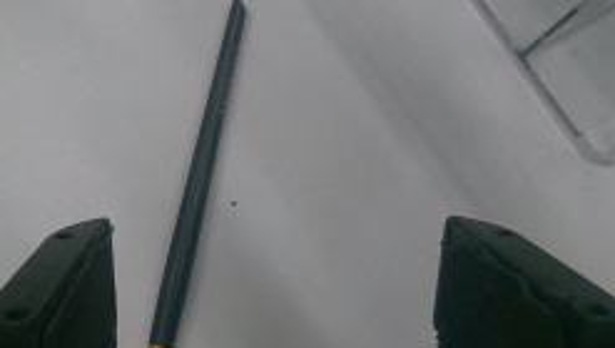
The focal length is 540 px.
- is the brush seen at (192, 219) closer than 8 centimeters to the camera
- no
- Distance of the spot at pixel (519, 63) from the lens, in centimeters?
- approx. 18.4 centimeters
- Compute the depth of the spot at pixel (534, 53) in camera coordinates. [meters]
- approx. 0.184 meters
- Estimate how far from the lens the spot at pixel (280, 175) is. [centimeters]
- approx. 16.9 centimeters
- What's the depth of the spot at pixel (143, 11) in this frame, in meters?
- approx. 0.175 meters
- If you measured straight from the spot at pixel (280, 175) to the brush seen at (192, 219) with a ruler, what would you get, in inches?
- approx. 1.2 inches
